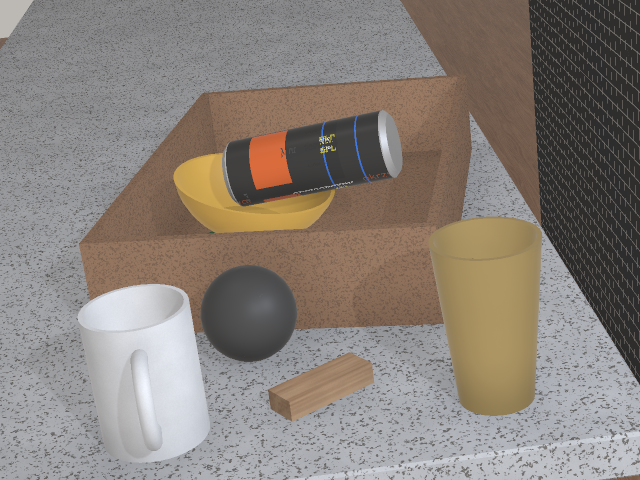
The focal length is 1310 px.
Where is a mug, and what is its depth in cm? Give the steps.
Position in the image: (145, 372)
Edges: (128, 287), (163, 459)
Size in the image = √((163 − 128)² + (459 − 287)²) = 176 px
True size ≈ 11.0 cm
Distance = focal length × true size / size in the image = 1310 × 11.0 / 176 = 81.9 cm
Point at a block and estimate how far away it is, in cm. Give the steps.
Position in the image: (320, 386)
Edges: (271, 409), (371, 363)
Size in the image = √((371 − 271)² + (409 − 363)²) = 110 px
True size ≈ 7.2 cm
Distance = focal length × true size / size in the image = 1310 × 7.2 / 110 = 85.7 cm
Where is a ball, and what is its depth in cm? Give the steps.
Position in the image: (248, 313)
Edges: (200, 313), (296, 313)
Size in the image = 296 − 200 = 96 px
True size ≈ 6.5 cm
Distance = focal length × true size / size in the image = 1310 × 6.5 / 96 = 88.7 cm
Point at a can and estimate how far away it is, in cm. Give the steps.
Position in the image: (312, 158)
Edges: (224, 176), (399, 141)
Size in the image = √((399 − 224)² + (176 − 141)²) = 178 px
True size ≈ 13.8 cm
Distance = focal length × true size / size in the image = 1310 × 13.8 / 178 = 101.6 cm
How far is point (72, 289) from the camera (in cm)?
106.3
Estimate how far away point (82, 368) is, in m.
0.928
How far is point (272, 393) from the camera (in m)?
0.833
